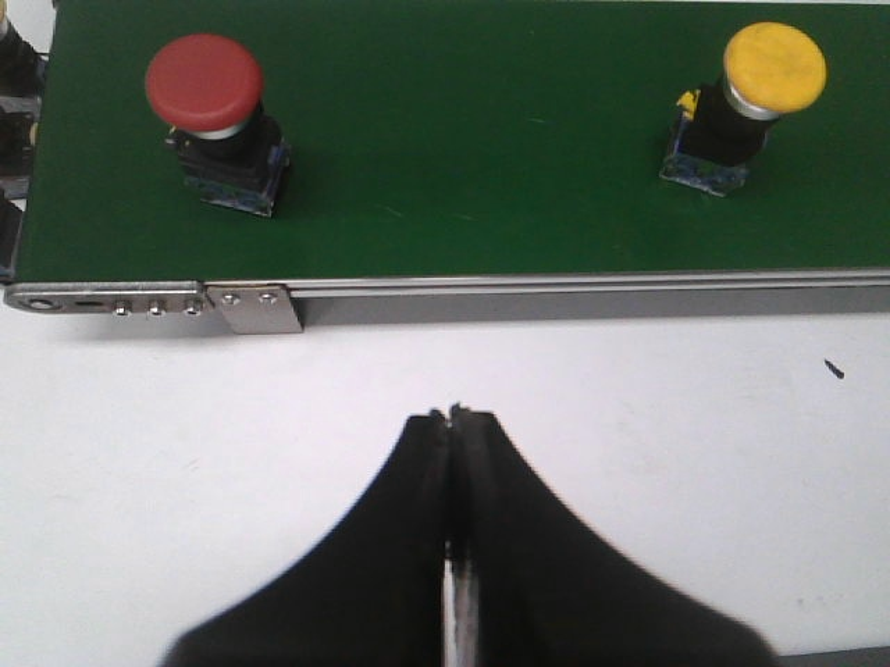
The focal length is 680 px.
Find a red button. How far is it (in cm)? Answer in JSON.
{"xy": [202, 79], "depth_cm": 24.0}
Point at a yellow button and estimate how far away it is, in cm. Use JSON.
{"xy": [776, 68], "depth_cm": 25.4}
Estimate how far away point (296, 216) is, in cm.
29.8
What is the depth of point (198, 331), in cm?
34.8
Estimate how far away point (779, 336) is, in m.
0.370
